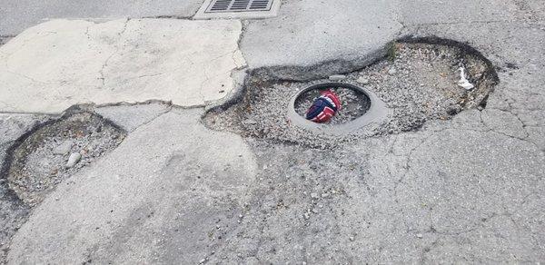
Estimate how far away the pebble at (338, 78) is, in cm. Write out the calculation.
Edge pixels: (328, 78), (346, 76)
Real size ~ 16.3 cm
Size in pixels = sqrt((346 - 328)**2 + (78 - 76)**2) = 18 px
Focal length ~ 420 px
Distance = focal length * real size / size in pixels = 420 * 16.3 / 18 = 380.3 cm
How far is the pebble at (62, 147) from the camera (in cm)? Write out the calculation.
Edge pixels: (54, 154), (72, 140)
Real size ~ 18.5 cm
Size in pixels = sqrt((72 - 54)**2 + (154 - 140)**2) = 23 px
Distance = focal length * real size / size in pixels = 420 * 18.5 / 23 = 337.8 cm
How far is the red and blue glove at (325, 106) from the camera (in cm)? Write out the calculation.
Edge pixels: (333, 91), (314, 122)
Real size ~ 29.6 cm
Size in pixels = sqrt((333 - 314)**2 + (122 - 91)**2) = 36 px
Distance = focal length * real size / size in pixels = 420 * 29.6 / 36 = 345.3 cm
